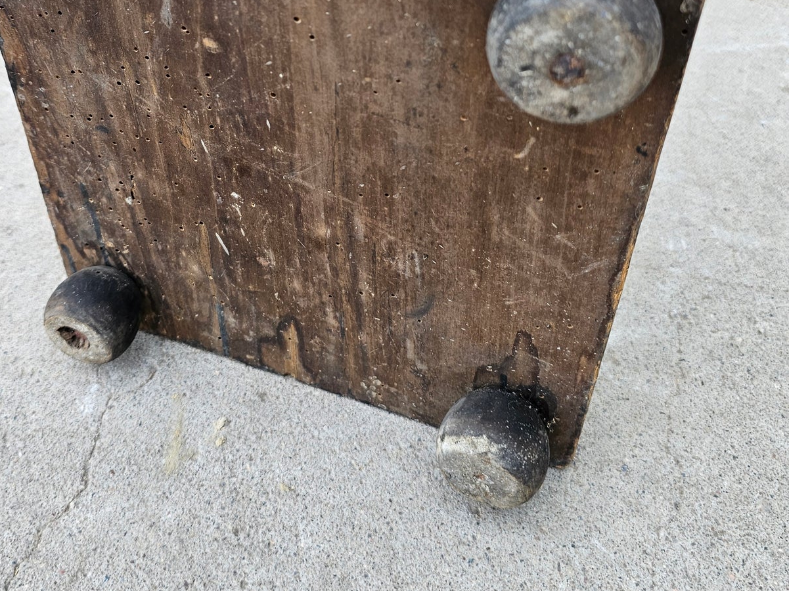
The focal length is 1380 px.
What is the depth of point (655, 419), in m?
0.622
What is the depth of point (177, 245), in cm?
62.8
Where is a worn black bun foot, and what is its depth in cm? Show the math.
Position in the image: (494, 448)
Edge pixels: (470, 392), (518, 506)
Span in the image = √((518 − 470)² + (506 − 392)²) = 124 px
Physical span ≈ 5.0 cm
Distance from the camera = focal length × physical span ÷ span in the image = 1380 × 5.0 ÷ 124 = 55.6 cm
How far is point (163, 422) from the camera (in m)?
0.627
